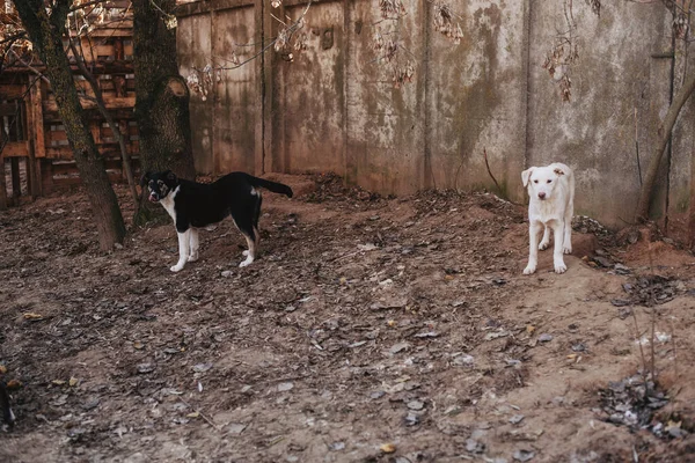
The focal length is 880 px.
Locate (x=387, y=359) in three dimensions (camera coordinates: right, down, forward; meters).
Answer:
(0.29, 0.94, 6.46)

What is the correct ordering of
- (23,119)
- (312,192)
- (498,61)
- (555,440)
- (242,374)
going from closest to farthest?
(555,440), (242,374), (498,61), (312,192), (23,119)

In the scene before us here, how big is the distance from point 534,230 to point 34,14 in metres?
5.93

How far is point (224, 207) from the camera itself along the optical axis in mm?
9000

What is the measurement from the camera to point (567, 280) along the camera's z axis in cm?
710

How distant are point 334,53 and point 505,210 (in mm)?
3459

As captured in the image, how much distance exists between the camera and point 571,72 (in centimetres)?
847

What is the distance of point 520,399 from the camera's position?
18.0ft

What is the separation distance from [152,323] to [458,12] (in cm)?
468

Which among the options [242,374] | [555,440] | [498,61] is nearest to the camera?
[555,440]

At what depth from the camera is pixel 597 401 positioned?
17.6 feet

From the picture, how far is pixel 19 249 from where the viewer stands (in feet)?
35.9

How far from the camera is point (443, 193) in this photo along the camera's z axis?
9.91m

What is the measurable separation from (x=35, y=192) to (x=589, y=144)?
8.85m

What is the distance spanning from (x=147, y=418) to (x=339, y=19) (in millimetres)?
6561

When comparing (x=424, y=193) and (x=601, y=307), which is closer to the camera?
(x=601, y=307)

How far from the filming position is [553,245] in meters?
7.94

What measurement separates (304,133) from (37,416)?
6.53 meters

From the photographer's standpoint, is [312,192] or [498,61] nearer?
[498,61]

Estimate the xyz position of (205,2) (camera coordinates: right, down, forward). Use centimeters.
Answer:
(-214, -345, 1332)

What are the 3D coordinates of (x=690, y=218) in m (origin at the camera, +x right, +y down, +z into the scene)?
(3.01, -0.12, 7.75)

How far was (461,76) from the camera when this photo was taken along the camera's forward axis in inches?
377

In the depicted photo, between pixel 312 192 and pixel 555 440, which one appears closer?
pixel 555 440
